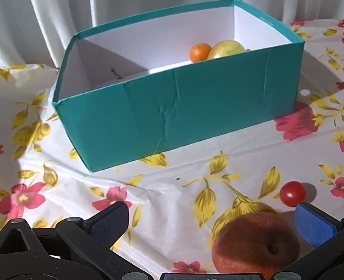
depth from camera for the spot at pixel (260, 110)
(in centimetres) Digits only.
31
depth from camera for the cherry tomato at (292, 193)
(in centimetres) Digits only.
23
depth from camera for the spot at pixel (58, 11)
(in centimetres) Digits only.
42
